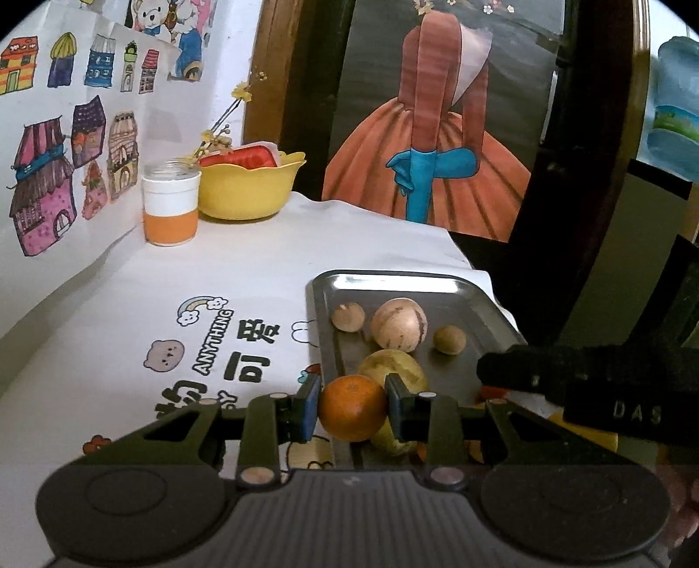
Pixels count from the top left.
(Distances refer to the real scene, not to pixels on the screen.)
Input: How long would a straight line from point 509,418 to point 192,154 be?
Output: 23.4 in
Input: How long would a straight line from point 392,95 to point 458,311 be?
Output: 25.1 in
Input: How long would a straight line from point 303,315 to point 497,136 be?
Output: 31.1 in
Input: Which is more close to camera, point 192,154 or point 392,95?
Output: Point 192,154
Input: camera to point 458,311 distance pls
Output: 13.7 in
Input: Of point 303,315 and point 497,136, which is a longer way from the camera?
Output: Point 497,136
